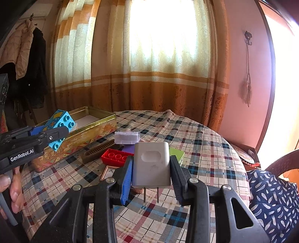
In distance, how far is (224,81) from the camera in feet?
1.61

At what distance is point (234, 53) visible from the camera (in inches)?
19.69

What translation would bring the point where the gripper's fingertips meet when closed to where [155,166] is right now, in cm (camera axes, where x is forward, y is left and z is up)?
(-2.6, -0.3, 0.1)

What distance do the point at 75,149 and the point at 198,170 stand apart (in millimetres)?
278

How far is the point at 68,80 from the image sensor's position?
916mm

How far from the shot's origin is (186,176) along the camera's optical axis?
8.1cm

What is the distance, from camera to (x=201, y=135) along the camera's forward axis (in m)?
0.32

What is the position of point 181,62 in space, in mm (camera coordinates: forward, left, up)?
(567, -177, 385)

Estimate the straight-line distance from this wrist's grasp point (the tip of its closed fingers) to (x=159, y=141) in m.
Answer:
0.18

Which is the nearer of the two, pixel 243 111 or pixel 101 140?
pixel 101 140

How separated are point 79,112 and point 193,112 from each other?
631 millimetres

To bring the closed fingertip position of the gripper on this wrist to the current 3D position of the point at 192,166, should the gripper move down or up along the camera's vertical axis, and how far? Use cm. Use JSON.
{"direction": "down", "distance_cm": 3.9}

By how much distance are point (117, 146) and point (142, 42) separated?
700 millimetres

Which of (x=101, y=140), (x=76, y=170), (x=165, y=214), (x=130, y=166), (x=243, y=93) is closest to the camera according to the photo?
(x=130, y=166)

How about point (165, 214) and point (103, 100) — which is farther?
point (103, 100)

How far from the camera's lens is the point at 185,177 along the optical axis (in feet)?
0.26

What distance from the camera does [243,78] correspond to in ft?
1.79

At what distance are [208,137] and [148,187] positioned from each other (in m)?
0.27

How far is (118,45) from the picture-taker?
2.151ft

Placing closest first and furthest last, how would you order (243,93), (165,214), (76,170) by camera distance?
(165,214) < (76,170) < (243,93)

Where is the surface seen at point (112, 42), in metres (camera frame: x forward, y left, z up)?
(0.645, 0.284, 0.643)

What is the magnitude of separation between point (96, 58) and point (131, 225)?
2.960 feet

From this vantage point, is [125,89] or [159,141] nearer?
[159,141]

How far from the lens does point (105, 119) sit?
0.978 feet

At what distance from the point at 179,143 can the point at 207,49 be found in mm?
575

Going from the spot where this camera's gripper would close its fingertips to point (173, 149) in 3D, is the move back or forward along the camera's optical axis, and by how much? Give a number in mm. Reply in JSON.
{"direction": "forward", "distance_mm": 89}

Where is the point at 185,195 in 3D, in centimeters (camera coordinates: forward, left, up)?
(6.4, -2.3, -4.4)
